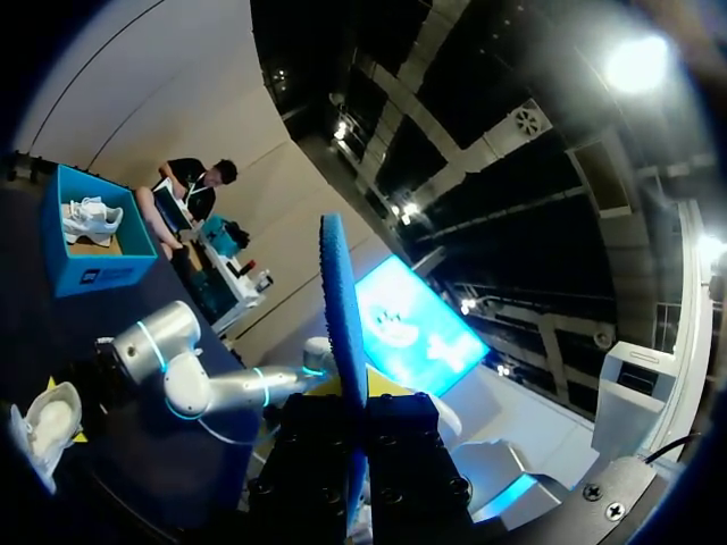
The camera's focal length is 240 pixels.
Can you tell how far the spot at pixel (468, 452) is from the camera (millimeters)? 409 millimeters
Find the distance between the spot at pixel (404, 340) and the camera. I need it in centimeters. 155.1 centimeters
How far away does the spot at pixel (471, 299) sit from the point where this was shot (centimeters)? 628.8 centimeters
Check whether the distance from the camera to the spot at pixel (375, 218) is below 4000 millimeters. no
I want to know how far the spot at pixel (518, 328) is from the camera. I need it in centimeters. 531.8 centimeters
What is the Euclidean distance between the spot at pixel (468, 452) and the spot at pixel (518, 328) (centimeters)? 636.0 centimeters
